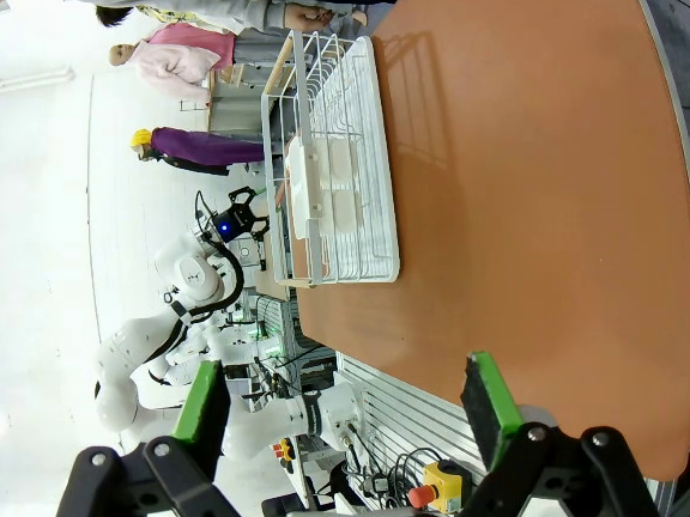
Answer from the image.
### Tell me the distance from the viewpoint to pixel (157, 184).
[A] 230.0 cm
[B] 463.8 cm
[B] 463.8 cm

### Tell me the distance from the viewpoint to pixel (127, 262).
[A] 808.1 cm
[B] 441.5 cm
[B] 441.5 cm

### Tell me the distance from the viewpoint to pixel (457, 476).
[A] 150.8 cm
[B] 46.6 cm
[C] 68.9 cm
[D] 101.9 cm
[C] 68.9 cm

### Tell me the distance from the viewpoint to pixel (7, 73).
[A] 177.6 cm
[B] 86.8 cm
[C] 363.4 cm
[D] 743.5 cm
[C] 363.4 cm

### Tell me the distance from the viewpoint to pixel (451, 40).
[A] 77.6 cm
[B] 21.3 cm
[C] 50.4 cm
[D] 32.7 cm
[C] 50.4 cm

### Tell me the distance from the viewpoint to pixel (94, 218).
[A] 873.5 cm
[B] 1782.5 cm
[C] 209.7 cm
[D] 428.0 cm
[D] 428.0 cm

